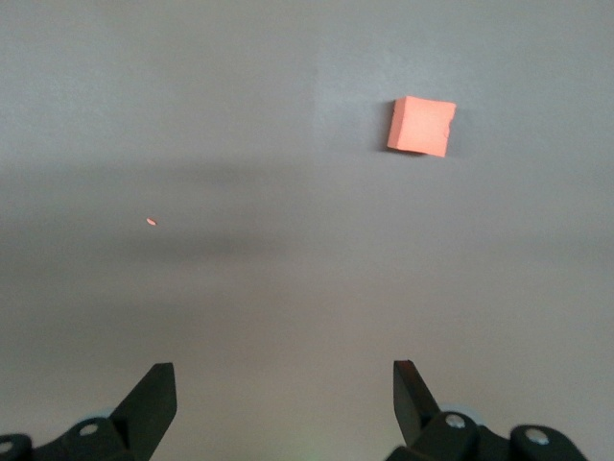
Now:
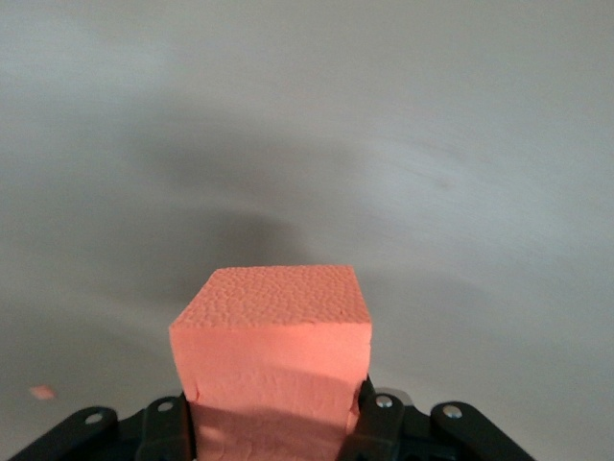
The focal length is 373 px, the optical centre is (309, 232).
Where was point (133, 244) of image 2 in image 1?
[174, 118]
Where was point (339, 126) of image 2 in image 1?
[255, 15]
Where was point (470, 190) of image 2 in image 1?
[332, 24]
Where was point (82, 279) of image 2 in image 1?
[154, 149]
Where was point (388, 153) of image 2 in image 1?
[284, 20]
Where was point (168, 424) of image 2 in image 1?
on the gripper
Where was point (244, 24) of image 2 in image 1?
out of view
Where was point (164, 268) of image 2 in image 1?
[194, 126]
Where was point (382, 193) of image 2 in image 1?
[289, 43]
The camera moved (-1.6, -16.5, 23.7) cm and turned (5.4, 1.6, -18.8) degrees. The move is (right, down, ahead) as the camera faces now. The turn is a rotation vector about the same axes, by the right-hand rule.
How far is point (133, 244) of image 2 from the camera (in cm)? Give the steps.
Match in image 1: (174, 118)
Lens distortion: small
Without the rotation = (174, 118) rotated by (-5.4, -1.6, 18.8) degrees = (204, 116)
Parallax in y = 116 - 244 = -128 px
Pixels from centre = 116 - 232 = -116 px
Depth = (focal length * move down - pixels from centre * move ahead) / parallax = (373 * (-16.5) - (-116) * 23.7) / (-128) = (-6154.5 - (-2749.2)) / (-128) = -3405.3 / (-128) = 26.6 cm
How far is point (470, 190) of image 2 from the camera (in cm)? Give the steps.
Match in image 1: (332, 24)
Lens distortion: small
Without the rotation = (332, 24) rotated by (-5.4, -1.6, 18.8) degrees = (378, 84)
Parallax in y = 84 - 190 = -106 px
Pixels from centre = 84 - 232 = -148 px
Depth = (focal length * move down - pixels from centre * move ahead) / parallax = (373 * (-16.5) - (-148) * 23.7) / (-106) = (-6154.5 - (-3507.6)) / (-106) = -2646.9 / (-106) = 25.0 cm
